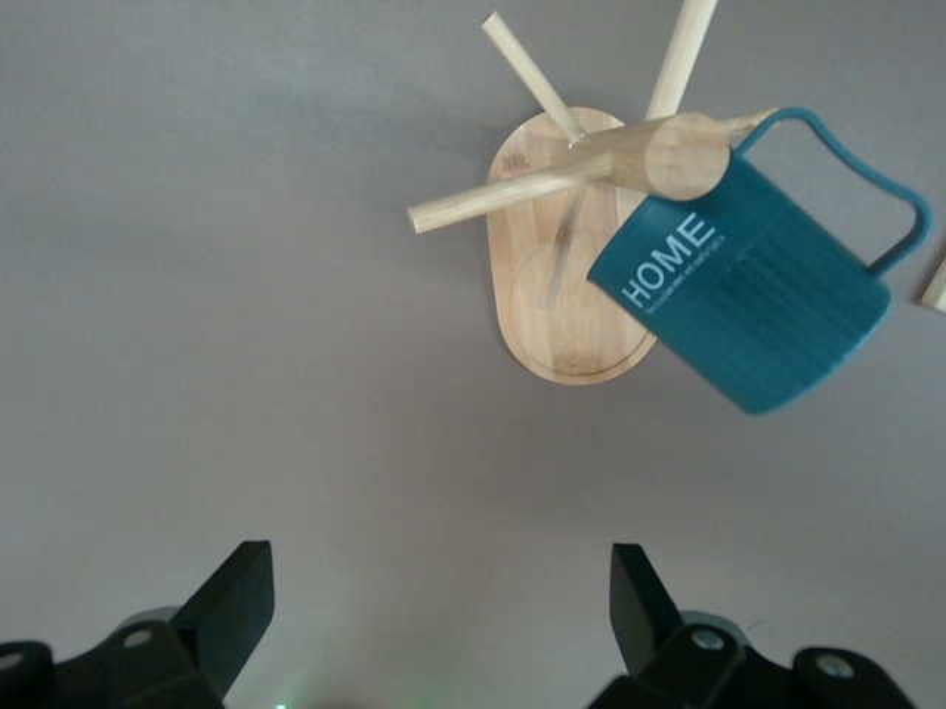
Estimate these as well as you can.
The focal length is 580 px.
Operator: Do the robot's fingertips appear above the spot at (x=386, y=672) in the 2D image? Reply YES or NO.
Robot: YES
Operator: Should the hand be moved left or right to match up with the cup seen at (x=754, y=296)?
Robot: right
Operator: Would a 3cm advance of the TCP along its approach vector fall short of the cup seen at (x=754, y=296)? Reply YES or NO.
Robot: YES
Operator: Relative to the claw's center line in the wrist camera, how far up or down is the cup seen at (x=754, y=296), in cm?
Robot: 8.2 up
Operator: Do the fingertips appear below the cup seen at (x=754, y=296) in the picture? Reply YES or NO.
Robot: YES
